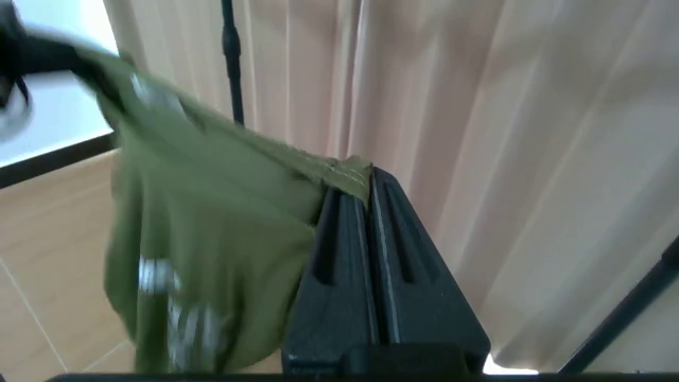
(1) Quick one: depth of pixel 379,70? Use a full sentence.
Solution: Pixel 379,70 sits 73.7 centimeters from the camera.
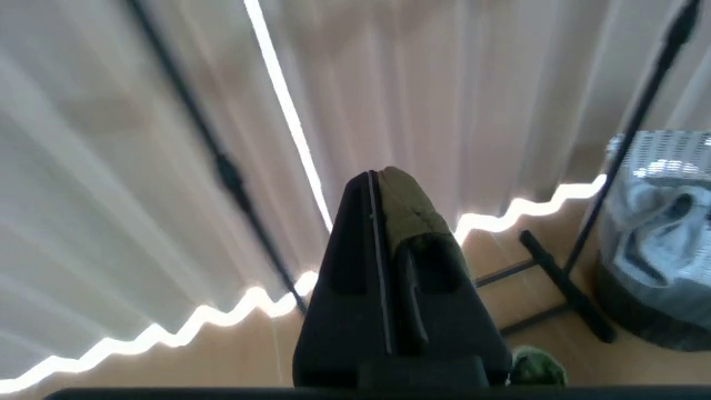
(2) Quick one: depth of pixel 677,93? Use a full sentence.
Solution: Pixel 677,93 sits 102.0 centimeters from the camera.
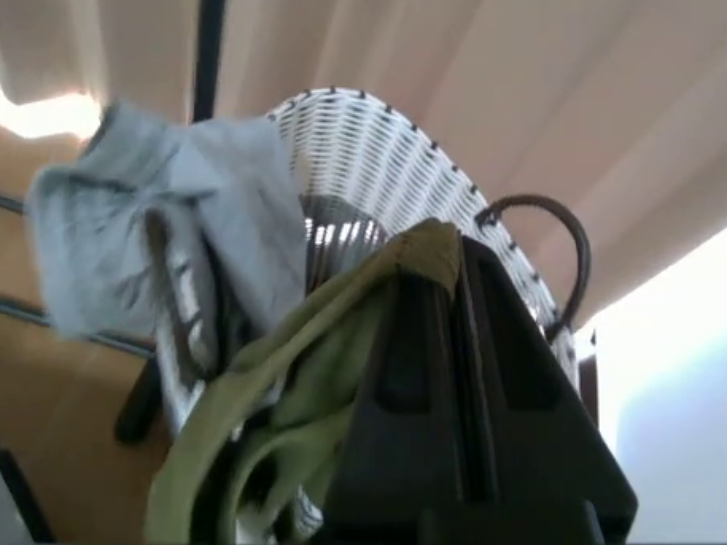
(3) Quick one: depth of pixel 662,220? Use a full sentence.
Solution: Pixel 662,220 sits 78.8 centimeters from the camera.
